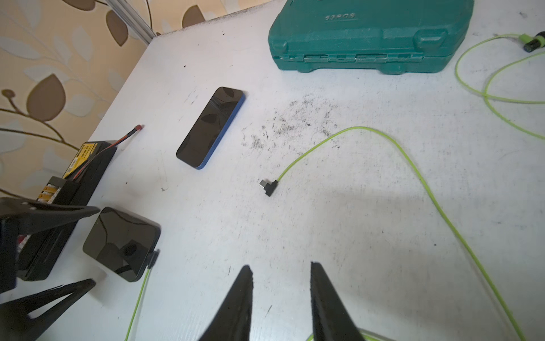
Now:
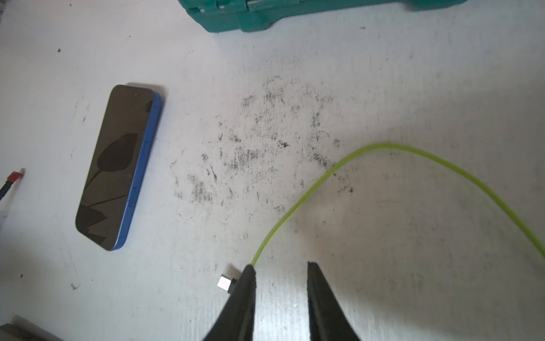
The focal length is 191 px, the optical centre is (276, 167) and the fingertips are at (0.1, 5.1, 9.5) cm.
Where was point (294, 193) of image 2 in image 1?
[309, 146]
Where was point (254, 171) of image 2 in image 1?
[289, 135]
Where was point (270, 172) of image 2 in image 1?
[298, 136]
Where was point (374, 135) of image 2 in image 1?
[354, 124]
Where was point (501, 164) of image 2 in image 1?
[409, 140]
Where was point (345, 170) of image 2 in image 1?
[337, 138]
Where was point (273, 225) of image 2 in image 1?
[294, 160]
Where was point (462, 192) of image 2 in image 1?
[390, 150]
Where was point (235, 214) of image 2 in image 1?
[275, 155]
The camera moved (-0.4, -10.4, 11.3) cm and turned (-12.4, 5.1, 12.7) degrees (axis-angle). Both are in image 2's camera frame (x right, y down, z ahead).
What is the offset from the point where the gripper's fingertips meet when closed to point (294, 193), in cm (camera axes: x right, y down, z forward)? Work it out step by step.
Same point in image 1: (309, 146)
Lens distortion: small
Corrected for the turn = (309, 146) rotated by (12.4, -5.1, -12.7) degrees = (283, 98)
Shift in y = 98 − 193 = -95 px
Pixels from centre = 98 − 167 = -69 px
Depth = (focal length × move down − pixels from centre × move ahead) ÷ shift = (191 × (-10.4) − (-69) × 11.3) ÷ (-95) = (-1986.4 − (-779.7)) ÷ (-95) = -1206.7 ÷ (-95) = 12.7 cm
Right of the camera = (x − centre x) × depth ÷ focal length = (294 − 276) × 12.7 ÷ 191 = 1.2 cm
Down from the camera = (y − centre y) × depth ÷ focal length = (193 − 167) × 12.7 ÷ 191 = 1.7 cm
Offset = (right, down, depth) − fingertips = (1.2, 1.7, 12.7) − (0.1, 5.1, 9.5) = (1.1, -3.4, 3.2) cm
Between the fingers? no
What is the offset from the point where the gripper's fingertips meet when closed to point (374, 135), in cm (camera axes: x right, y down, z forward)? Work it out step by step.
Same point in image 1: (354, 124)
Lens distortion: small
Corrected for the turn = (354, 124) rotated by (12.4, -5.1, -12.7) degrees = (324, 64)
Shift in y = 64 − 135 = -71 px
Pixels from centre = 64 − 167 = -103 px
Depth = (focal length × move down − pixels from centre × move ahead) ÷ shift = (191 × (-10.4) − (-103) × 11.3) ÷ (-71) = (-1986.4 − (-1163.9)) ÷ (-71) = -822.5 ÷ (-71) = 11.6 cm
Right of the camera ≈ 5.9 cm
Down from the camera ≈ -1.8 cm
Offset = (right, down, depth) − fingertips = (5.9, -1.8, 11.6) − (0.1, 5.1, 9.5) = (5.8, -6.9, 2.1) cm
Between the fingers? no
